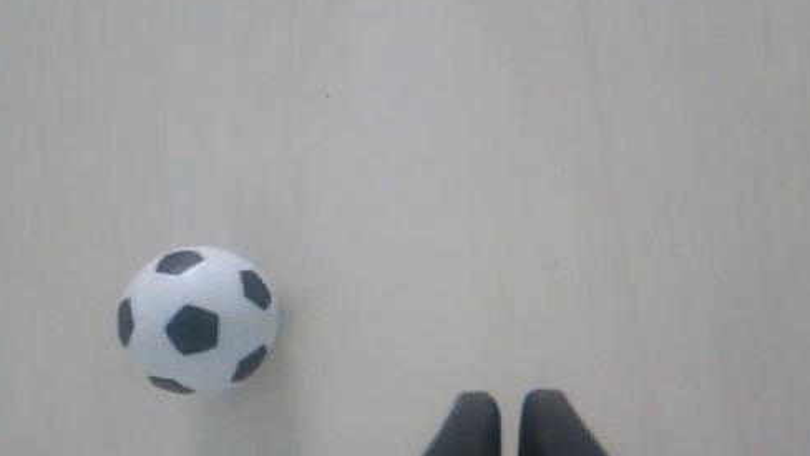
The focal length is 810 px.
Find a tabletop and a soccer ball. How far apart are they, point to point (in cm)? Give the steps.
Tabletop: pixel (780, 163), depth ≈ 17.2 cm
Soccer ball: pixel (196, 320), depth ≈ 18.0 cm
Gap across the image ≈ 13.0 cm
Depth gap = 18.0 - 17.2 = 0.8 cm
Total distance = sqrt(gap across the image^2 + depth gap^2) = sqrt(13.0^2 + 0.8^2) = 13.0 cm
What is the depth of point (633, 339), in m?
0.180
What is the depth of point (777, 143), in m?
0.172
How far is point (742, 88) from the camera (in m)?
0.174
